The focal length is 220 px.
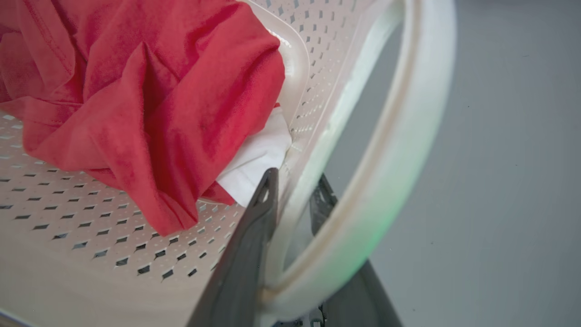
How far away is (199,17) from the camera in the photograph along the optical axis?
0.658ft

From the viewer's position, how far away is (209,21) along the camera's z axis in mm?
201
